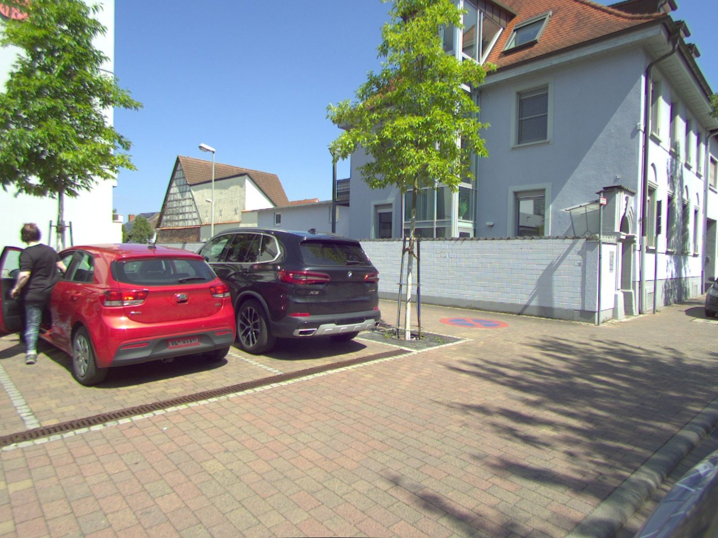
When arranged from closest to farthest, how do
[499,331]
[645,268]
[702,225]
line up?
[499,331]
[645,268]
[702,225]

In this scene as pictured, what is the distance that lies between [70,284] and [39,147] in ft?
11.5

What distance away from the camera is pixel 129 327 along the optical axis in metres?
4.40

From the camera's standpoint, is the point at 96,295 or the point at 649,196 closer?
the point at 96,295

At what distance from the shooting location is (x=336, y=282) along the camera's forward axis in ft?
20.3

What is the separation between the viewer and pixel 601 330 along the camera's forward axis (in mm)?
9447

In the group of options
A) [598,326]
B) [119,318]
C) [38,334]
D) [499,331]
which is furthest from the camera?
[598,326]

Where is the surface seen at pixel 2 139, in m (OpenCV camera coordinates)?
(-6.27, -2.20, 7.45)

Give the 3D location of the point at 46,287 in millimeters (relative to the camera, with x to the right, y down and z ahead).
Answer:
(-3910, 227, 5343)

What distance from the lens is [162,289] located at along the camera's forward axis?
466 centimetres

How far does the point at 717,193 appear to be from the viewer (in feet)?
70.0

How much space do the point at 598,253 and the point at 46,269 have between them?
35.1 feet

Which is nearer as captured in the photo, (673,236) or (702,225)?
(673,236)

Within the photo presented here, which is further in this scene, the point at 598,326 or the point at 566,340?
the point at 598,326

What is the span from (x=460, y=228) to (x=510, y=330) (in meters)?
6.38

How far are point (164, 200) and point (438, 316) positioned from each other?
47144 mm

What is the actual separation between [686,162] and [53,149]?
19121 millimetres

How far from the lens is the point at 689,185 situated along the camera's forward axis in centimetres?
1723

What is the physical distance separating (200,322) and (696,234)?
20052mm

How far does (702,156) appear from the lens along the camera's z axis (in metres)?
19.3

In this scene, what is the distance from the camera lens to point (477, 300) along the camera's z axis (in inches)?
492

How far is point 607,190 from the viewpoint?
1166cm

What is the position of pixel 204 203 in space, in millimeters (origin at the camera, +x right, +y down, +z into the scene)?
(-15784, -6428, 44545)
